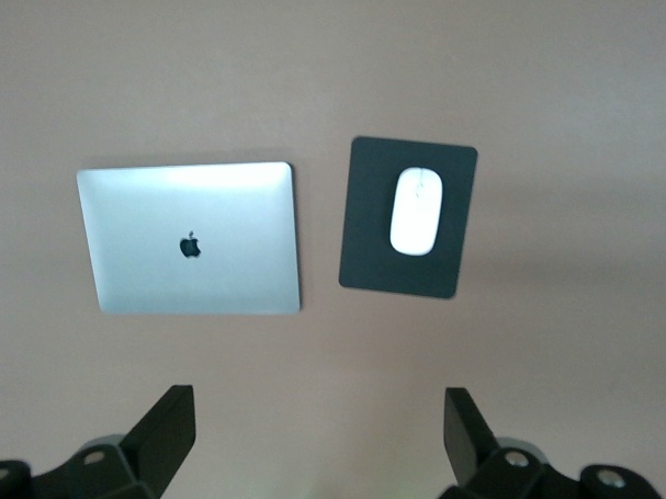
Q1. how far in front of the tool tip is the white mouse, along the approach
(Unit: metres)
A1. 0.388

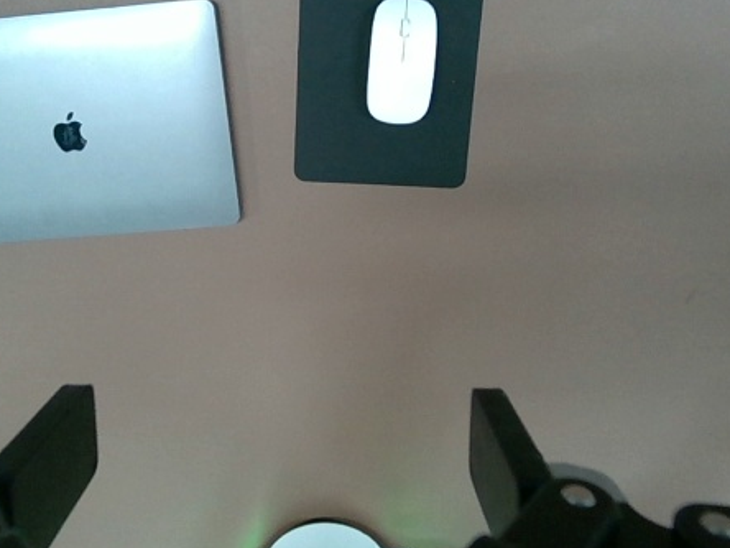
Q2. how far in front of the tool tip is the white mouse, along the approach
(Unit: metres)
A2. 0.411

